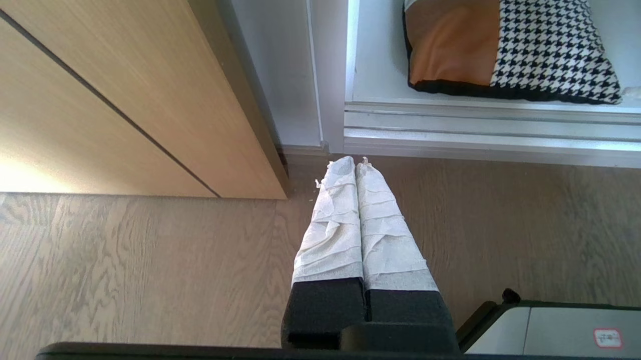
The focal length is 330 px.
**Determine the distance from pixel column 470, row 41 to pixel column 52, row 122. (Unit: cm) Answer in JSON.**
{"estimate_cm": 72.2}

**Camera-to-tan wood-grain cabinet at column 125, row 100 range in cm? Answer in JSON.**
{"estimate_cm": 37.3}

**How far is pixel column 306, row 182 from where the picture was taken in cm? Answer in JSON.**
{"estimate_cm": 77.5}

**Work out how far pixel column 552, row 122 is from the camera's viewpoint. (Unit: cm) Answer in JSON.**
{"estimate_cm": 73.0}

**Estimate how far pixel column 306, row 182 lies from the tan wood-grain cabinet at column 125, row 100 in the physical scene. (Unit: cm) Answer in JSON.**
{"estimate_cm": 45.3}

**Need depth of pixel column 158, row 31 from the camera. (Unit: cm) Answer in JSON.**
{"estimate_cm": 27.2}

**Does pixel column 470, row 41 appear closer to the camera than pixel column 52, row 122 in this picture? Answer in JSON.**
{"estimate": false}

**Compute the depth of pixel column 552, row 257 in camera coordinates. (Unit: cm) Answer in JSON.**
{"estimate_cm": 70.7}

